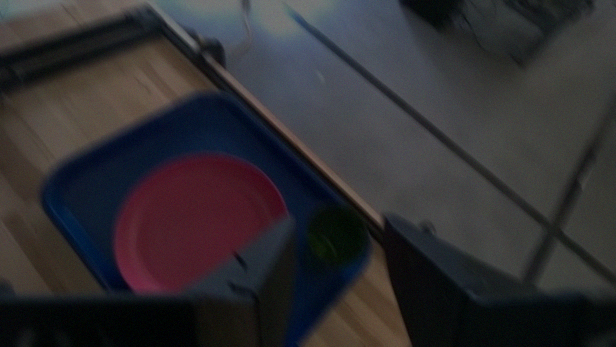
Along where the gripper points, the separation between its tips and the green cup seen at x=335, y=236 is thirty-two centimetres.
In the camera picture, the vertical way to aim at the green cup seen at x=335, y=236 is down.
